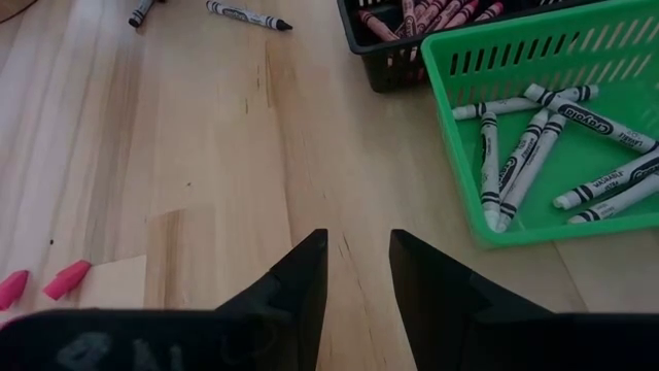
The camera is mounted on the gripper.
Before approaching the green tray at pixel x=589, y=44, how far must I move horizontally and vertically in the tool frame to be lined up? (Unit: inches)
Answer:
Right 5.1 inches, up 2.7 inches.
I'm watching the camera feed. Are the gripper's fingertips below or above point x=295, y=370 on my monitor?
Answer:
Above.
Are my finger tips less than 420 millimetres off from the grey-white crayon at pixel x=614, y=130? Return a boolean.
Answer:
True
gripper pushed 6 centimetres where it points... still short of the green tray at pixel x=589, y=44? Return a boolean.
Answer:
True
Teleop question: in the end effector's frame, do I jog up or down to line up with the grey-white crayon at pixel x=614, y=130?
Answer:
Up.
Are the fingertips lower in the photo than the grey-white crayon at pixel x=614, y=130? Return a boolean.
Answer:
True.
